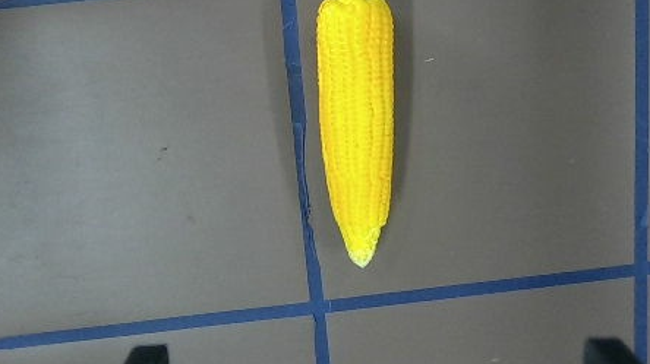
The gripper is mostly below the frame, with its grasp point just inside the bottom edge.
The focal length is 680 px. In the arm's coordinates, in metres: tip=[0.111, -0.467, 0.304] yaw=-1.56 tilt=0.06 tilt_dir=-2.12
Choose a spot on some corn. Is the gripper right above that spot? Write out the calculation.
Corn: at (353, 22)
Where the gripper would land: (322, 145)
Gap right in the image ≈ 0.020 m
Gap up in the image ≈ 0.078 m
Image right, in the arm's axes = (cos(yaw), sin(yaw)) = (cos(-1.56), sin(-1.56)) = (0.011, -1.000)
Image up, in the arm's axes = (-sin(yaw), cos(yaw)) = (1.000, 0.011)
Move = gap right · image right + gap up · image up = 0.020 · (0.011, -1.000) + 0.078 · (1.000, 0.011) = (0.078, -0.019) m
New position = tip + move = (0.111, -0.467) + (0.078, -0.019) = (0.189, -0.486) m
Distance to move = √(0.078² + (-0.019)²) = 0.080 m
Lined up (within 0.02 m)? 0.080 ≥ 0.02, so no
